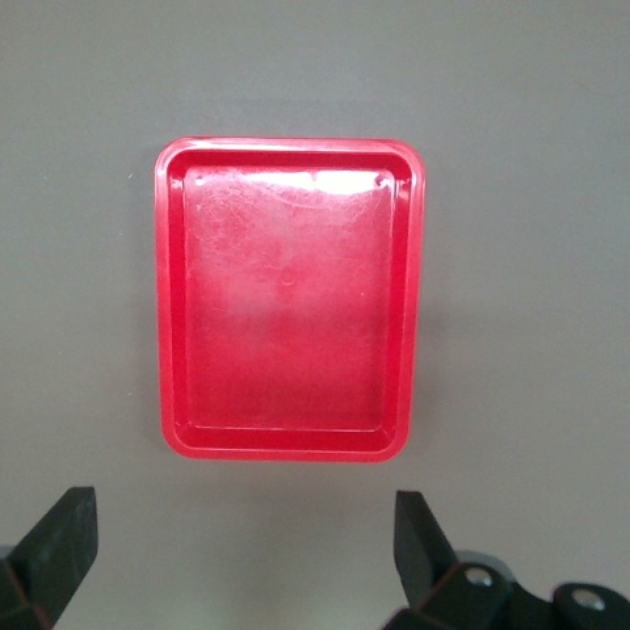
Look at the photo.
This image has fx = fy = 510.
Can you tell how far the tray at (x=288, y=239) is from the camera?

~20.8 inches

to point at the tray at (x=288, y=239) how must the gripper move in left right and up down

0.7 inches right, 3.8 inches up

